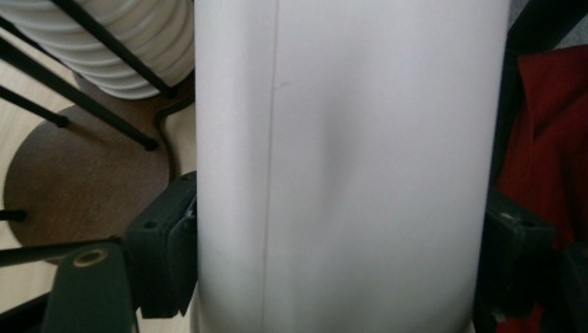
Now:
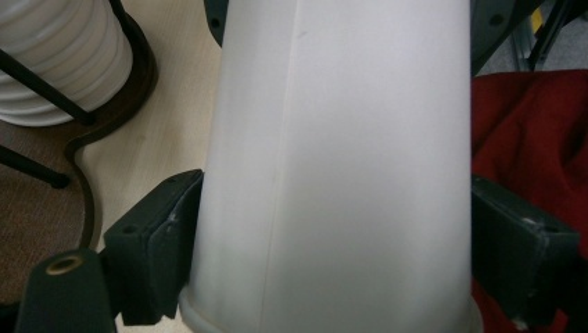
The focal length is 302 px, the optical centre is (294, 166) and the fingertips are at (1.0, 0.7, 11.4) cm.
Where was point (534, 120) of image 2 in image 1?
out of view
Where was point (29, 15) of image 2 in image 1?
[135, 10]
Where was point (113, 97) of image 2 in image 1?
[188, 75]
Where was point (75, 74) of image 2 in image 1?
[162, 56]
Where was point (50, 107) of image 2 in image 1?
[144, 83]
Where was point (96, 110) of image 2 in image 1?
[176, 85]
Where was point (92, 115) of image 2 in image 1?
[173, 90]
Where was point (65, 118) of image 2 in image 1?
[154, 92]
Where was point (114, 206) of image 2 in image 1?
[190, 167]
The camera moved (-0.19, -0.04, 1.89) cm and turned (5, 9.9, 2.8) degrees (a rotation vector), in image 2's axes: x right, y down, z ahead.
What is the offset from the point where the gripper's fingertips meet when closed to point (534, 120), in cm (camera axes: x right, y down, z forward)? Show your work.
In image 1: out of view, so can't triangulate
Depth by eye ~ 24.0 cm
Right of the camera ~ 19.3 cm
Down from the camera ~ -3.8 cm
From the fingertips = (right, down, depth) - fingertips = (19.3, -3.8, 24.0) - (1.0, 0.7, 11.4) = (18.3, -4.5, 12.6) cm
Would the fingertips close on that exact spot? no
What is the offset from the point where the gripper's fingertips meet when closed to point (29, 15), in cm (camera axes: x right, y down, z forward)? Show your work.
In image 1: (135, 10)
Lens distortion: small
With the camera's turn undone = (135, 10) rotated by (-5, -9.9, -2.8) degrees = (62, 36)
Shift in x = 62 - 29 = 33 px
Pixels from centre = 62 - 294 = -232 px
Depth = (focal length * move right - pixels from centre * move ahead) / shift = (302 * (-0.19) - (-232) * 1.89) / 33 = (-57.38 - (-438.48)) / 33 = 381.1 / 33 = 11.5 cm
Right of the camera = (x - centre x) * depth / focal length = (29 - 294) * 11.5 / 302 = -10.1 cm
Down from the camera = (y - centre y) * depth / focal length = (15 - 166) * 11.5 / 302 = -5.8 cm
From the fingertips = (right, down, depth) - fingertips = (-10.1, -5.8, 11.5) - (1.0, 0.7, 11.4) = (-11.1, -6.5, 0.1) cm
Would the fingertips close on that exact spot? no
